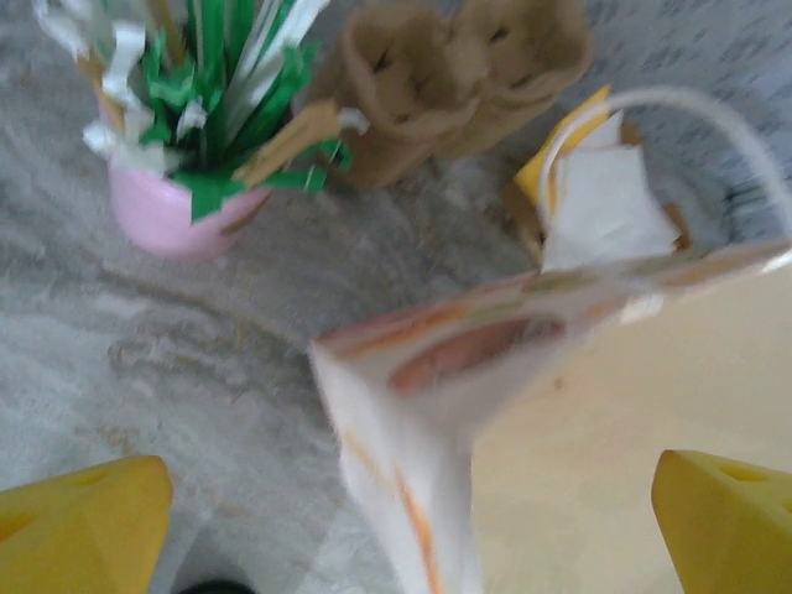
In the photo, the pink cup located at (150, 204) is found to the left of the gripper.
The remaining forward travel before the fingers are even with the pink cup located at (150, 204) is 211 mm.
